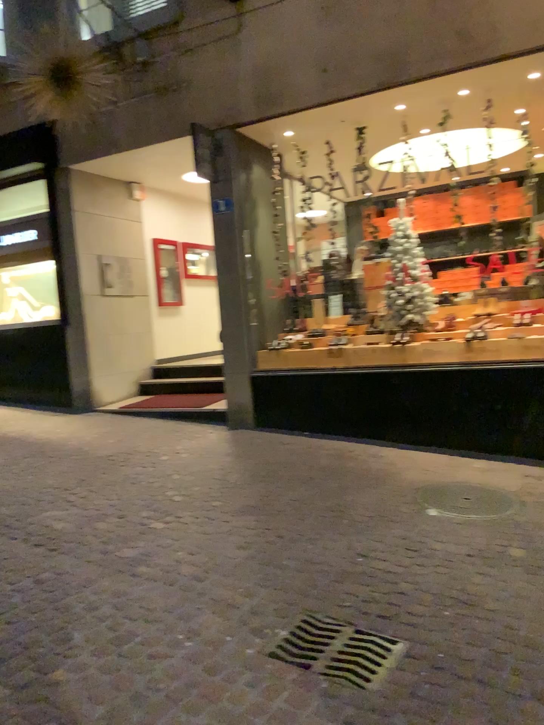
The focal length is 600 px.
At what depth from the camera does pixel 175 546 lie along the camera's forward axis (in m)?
3.42

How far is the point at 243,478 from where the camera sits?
15.3 feet

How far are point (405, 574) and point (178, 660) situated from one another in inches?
49.6

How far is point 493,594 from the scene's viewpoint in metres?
2.86

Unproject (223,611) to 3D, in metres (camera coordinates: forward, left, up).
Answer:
(2.74, 0.21, -1.17)

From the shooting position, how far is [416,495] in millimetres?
4230

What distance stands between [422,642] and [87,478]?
2958mm

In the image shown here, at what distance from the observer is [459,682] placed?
7.38 ft

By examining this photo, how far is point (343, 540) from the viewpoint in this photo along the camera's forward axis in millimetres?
3488

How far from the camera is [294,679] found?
2277mm

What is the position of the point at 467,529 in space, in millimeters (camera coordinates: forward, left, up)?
(3621, -1186, -1056)

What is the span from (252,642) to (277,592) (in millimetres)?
430

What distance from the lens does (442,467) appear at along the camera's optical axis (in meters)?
4.95

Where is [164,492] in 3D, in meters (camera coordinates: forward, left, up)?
(4.32, 0.77, -0.99)

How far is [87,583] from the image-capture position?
299 centimetres
